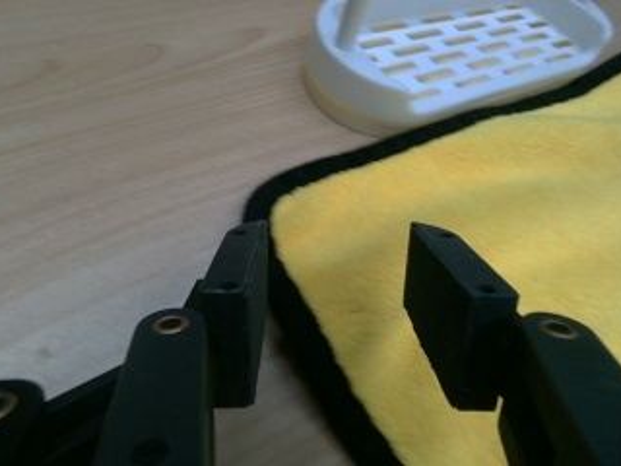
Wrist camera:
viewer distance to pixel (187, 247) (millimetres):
132
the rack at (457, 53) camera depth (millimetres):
200
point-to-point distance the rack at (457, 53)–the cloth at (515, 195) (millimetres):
76
